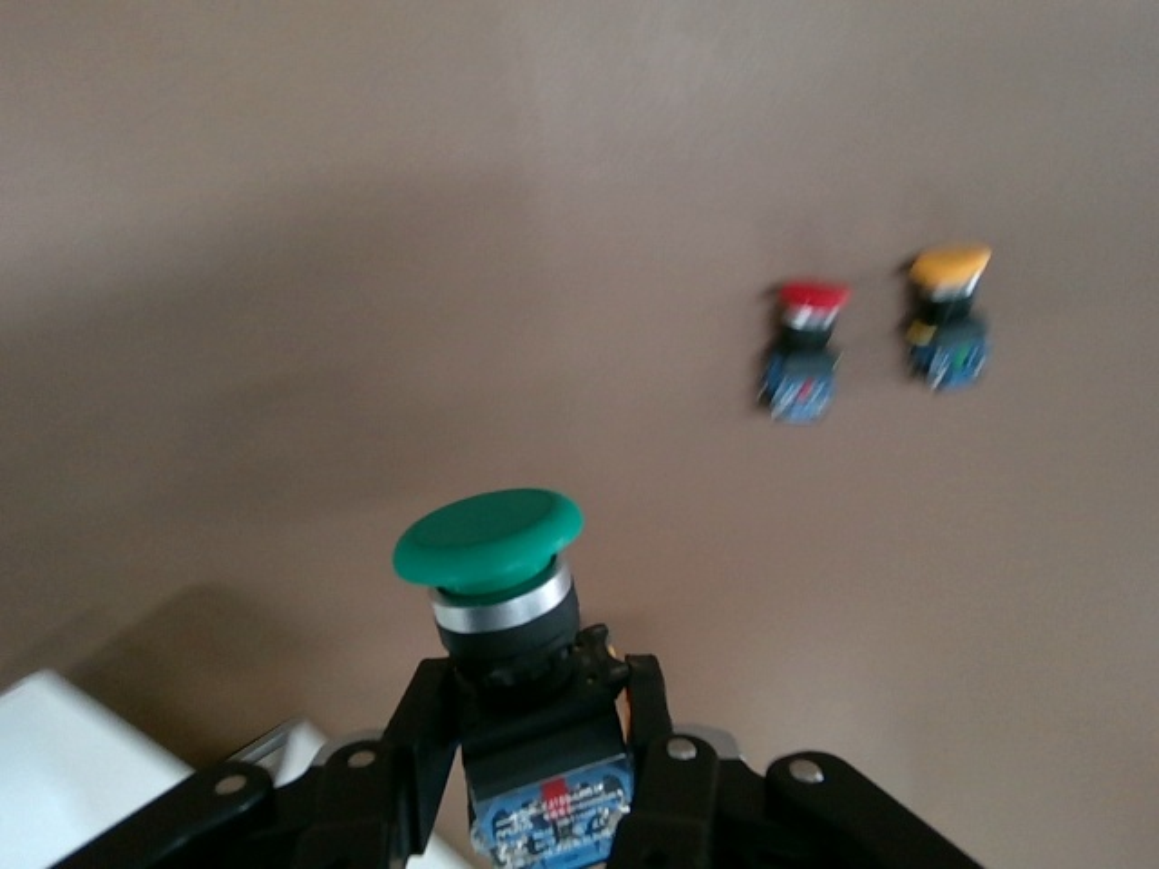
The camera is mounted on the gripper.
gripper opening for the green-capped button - 0.038m
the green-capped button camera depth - 0.133m
